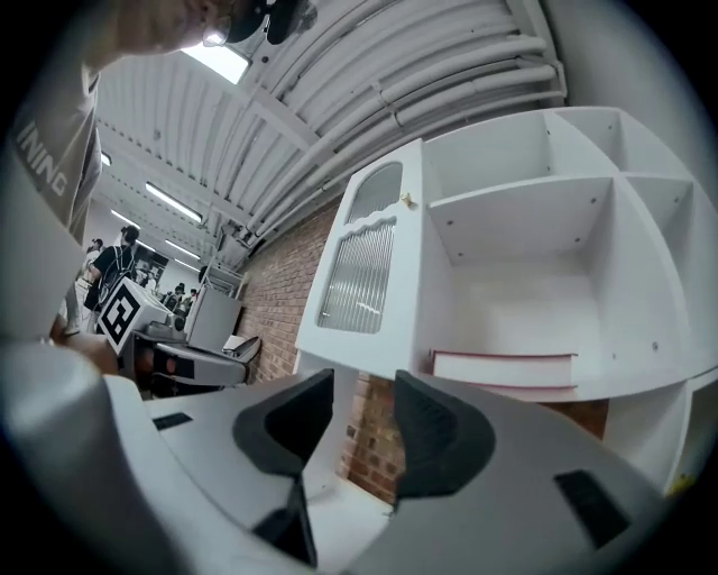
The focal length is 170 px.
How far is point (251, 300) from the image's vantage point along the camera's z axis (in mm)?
1917

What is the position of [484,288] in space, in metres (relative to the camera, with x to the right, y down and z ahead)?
(0.331, 0.001, 0.401)

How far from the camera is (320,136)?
123.9 centimetres

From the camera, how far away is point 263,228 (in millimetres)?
2047

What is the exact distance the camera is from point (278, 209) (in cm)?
169.3

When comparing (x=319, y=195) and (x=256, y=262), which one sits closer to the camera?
(x=319, y=195)

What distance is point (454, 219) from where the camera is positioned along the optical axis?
0.32m

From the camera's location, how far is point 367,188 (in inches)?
19.61

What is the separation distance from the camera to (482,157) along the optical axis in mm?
388

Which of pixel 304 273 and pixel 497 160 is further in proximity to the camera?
pixel 304 273

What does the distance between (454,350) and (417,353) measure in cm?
25.0

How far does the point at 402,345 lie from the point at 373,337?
52 mm

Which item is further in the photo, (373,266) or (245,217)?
(245,217)

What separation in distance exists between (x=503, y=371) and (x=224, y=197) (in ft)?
11.16

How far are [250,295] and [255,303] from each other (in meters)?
0.38

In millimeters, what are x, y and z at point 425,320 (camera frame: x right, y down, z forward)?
(98, 51, 247)

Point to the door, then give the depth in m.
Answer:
[361,276], 0.344 m

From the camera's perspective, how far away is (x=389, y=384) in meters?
0.52
